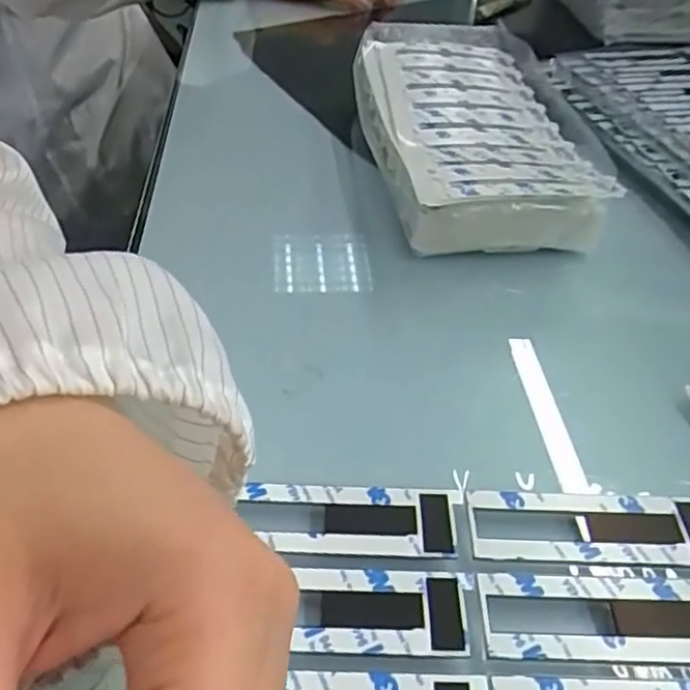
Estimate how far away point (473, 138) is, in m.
0.400
